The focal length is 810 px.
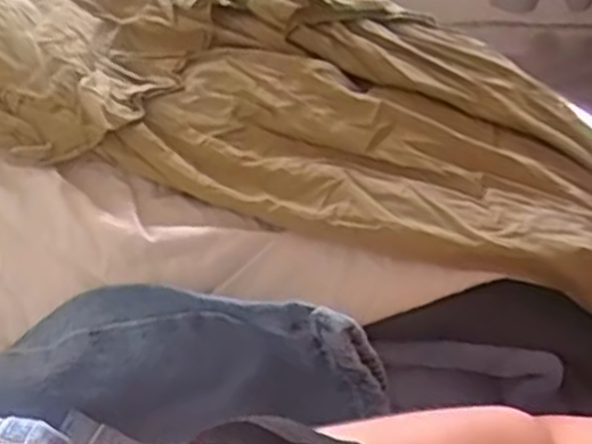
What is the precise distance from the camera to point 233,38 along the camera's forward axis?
0.523 metres

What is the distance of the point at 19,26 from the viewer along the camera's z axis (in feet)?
1.591

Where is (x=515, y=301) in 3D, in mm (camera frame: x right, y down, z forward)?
(119, 43, 445)

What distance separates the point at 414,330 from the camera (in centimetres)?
43.4

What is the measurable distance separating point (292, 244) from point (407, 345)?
0.081 meters

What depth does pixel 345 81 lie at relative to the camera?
0.522m

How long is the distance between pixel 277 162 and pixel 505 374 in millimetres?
168

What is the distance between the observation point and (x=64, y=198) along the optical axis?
43.4cm

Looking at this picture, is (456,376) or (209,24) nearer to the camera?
(456,376)

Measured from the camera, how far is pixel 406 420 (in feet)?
1.060

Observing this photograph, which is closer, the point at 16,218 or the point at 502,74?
the point at 16,218

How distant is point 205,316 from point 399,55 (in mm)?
233

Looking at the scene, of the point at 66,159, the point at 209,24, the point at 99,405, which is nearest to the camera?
the point at 99,405

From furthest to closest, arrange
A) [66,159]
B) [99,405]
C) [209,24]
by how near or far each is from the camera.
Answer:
[209,24] > [66,159] > [99,405]

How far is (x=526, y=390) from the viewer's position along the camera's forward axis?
0.427 meters

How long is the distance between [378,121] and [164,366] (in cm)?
18.9

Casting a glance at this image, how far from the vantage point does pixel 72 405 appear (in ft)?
1.318

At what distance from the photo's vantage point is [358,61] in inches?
20.70

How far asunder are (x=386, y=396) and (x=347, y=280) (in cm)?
6.6

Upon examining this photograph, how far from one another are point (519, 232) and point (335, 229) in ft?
0.322

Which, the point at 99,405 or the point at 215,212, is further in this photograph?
the point at 215,212

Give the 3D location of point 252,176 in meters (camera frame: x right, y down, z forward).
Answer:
(-0.024, -0.026, 0.453)

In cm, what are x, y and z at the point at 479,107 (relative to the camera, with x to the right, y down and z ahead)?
(11.7, -7.3, 52.4)
